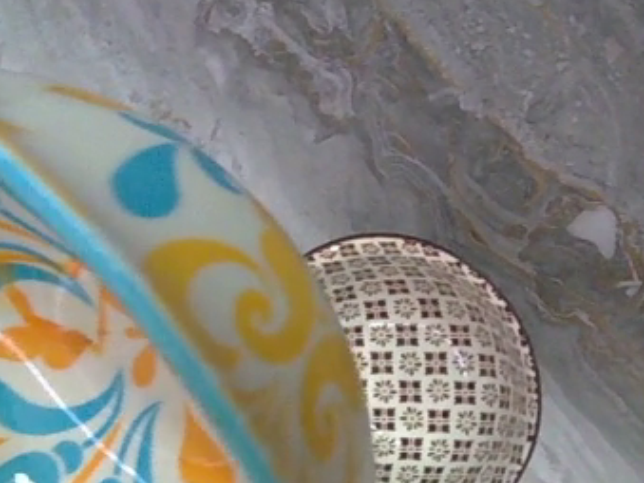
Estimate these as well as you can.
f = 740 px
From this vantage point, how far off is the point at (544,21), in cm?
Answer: 31.6 cm.
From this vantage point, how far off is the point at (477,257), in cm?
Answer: 32.2 cm.
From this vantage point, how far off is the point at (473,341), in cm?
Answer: 26.7 cm.
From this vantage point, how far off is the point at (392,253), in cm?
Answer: 28.2 cm.
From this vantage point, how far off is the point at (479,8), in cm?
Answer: 32.7 cm.
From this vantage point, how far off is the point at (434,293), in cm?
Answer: 27.3 cm.
